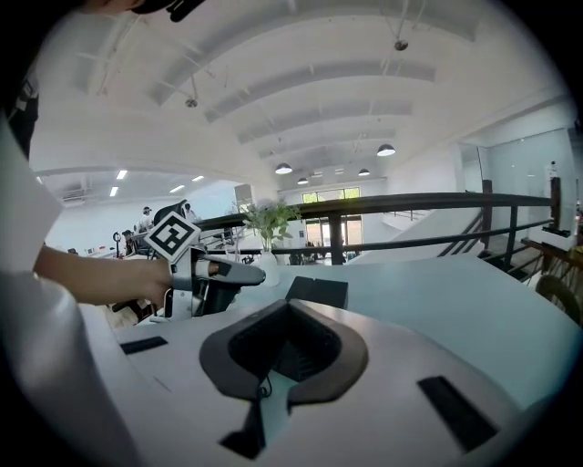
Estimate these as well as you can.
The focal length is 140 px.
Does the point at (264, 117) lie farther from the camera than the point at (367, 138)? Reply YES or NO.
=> NO
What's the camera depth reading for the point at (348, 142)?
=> It's 4.31 meters away.
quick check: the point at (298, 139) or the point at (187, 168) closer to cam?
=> The point at (187, 168), by the look of it.
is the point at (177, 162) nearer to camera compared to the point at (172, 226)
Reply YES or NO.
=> NO
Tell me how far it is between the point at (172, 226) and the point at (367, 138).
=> Looks like 5.82 meters.
